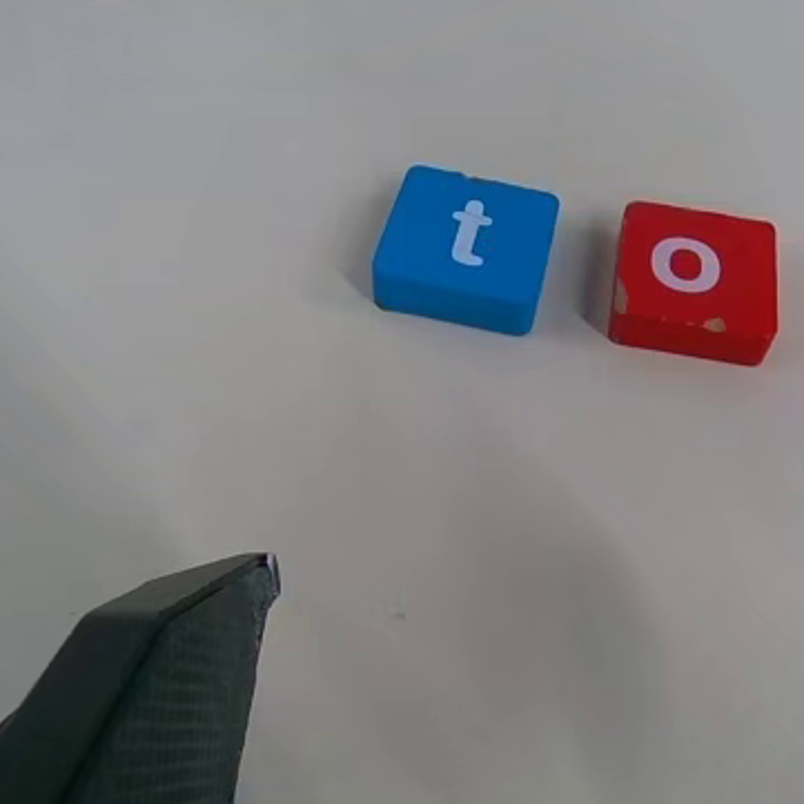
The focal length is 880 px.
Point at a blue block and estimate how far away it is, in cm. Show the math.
Position in the image: (466, 241)
Opposite edges: (384, 232), (543, 267)
Size in pixels = √((543 - 384)² + (267 - 232)²) = 163 px
True size ≈ 3.1 cm
Depth = focal length · true size / size in pixels = 880 · 3.1 / 163 = 16.7 cm
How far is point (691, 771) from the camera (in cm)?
13.3
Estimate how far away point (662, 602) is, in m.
0.147
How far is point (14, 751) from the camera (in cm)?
6.1
